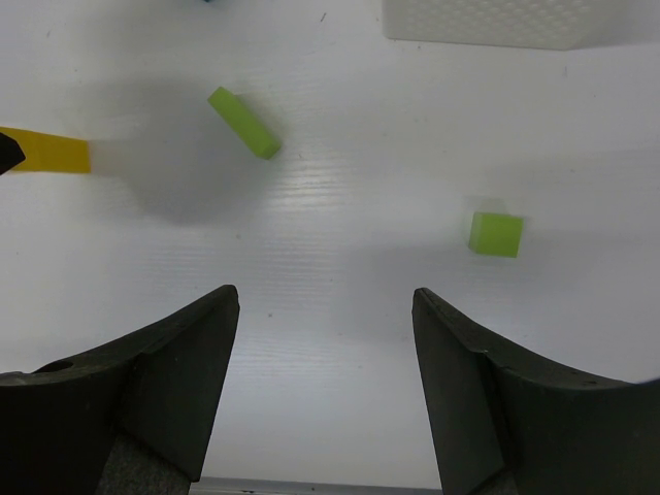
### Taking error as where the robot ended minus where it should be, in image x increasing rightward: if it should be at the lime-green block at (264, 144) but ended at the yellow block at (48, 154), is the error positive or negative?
negative

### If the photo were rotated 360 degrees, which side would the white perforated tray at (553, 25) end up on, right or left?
right

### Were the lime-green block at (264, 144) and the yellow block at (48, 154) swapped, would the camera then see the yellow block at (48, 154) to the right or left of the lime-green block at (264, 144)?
right

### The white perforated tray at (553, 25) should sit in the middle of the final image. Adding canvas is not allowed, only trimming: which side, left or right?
left

